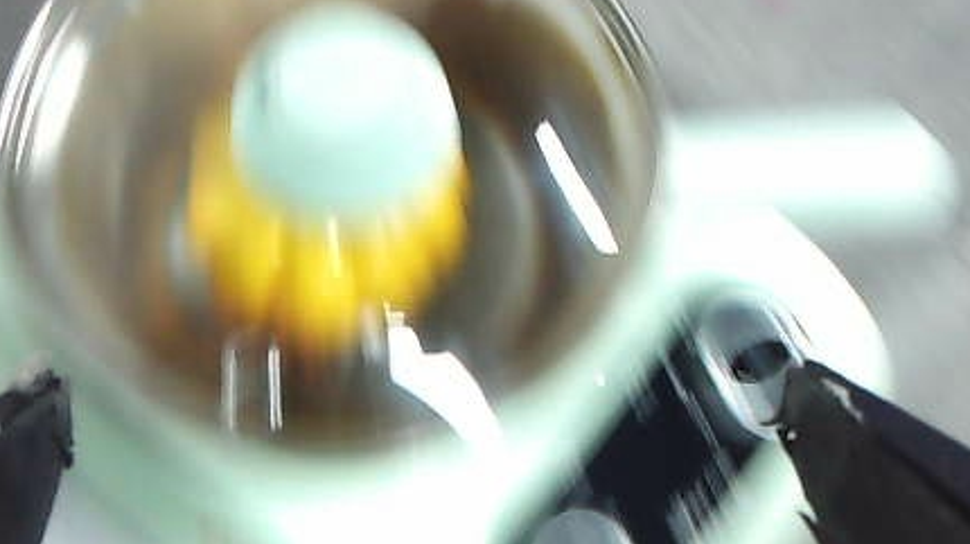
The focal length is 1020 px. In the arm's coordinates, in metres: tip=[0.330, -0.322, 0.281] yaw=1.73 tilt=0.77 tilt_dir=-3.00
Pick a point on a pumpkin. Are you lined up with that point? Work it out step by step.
Pumpkin: pixel (312, 265)
Where the gripper would land if lowered vertically: (427, 517)
Offset right in the picture ≈ -0.027 m
Offset up in the picture ≈ 0.049 m
Picture right, in the arm's axes = (cos(yaw), sin(yaw)) = (cos(1.73), sin(1.73)) = (-0.159, 0.987)
Picture up, in the arm's axes = (-sin(yaw), cos(yaw)) = (-0.987, -0.159)
Move = offset right × picture right + offset up × picture up = -0.027 × (-0.159, 0.987) + 0.049 × (-0.987, -0.159) = (-0.044, -0.034) m
Target = tip + move = (0.330, -0.322) + (-0.044, -0.034) = (0.286, -0.356) m
Length of the move = √((-0.044)² + (-0.034)²) = 0.056 m
Lined up (within 0.02 m)? 0.056 ≥ 0.02, so no
